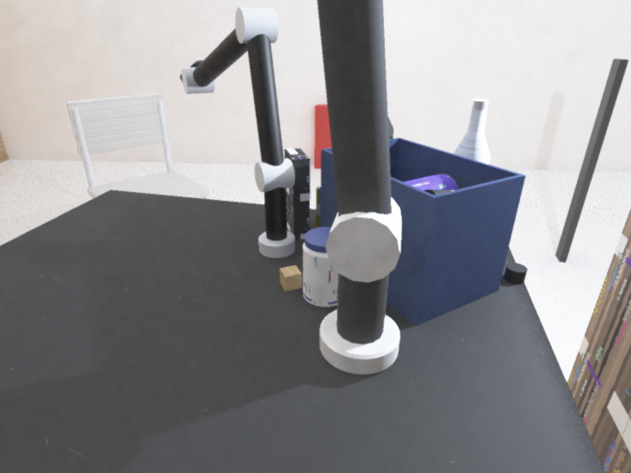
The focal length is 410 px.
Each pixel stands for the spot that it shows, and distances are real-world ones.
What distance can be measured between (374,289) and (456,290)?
214mm

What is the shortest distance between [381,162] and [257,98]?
0.38m

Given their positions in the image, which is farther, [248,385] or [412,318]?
[412,318]

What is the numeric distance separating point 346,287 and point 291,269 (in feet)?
0.75

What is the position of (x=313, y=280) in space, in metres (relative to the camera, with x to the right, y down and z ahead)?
(-0.003, 0.073, 0.675)

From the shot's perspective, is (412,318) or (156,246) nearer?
(412,318)

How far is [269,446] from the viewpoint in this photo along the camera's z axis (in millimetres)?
468

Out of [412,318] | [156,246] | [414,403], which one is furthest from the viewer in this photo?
[156,246]

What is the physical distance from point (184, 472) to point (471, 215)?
1.654 ft

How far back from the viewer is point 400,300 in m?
0.68

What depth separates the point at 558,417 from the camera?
1.661 feet

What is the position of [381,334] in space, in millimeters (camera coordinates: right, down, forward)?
(94, 140, 585)

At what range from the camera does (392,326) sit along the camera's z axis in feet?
1.98

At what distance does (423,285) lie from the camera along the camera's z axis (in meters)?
0.63

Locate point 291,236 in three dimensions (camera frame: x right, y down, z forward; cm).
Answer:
(-5.0, 0.1, 86.1)

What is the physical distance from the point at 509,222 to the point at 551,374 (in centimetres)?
24.1

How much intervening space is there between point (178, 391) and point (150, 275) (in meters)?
0.31

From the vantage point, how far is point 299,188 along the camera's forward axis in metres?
0.87

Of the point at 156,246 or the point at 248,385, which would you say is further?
the point at 156,246

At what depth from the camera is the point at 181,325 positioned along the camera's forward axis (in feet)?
2.15

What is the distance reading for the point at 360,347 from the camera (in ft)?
1.84

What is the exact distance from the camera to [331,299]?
0.69 m

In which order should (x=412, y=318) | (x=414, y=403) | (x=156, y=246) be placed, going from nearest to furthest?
1. (x=414, y=403)
2. (x=412, y=318)
3. (x=156, y=246)
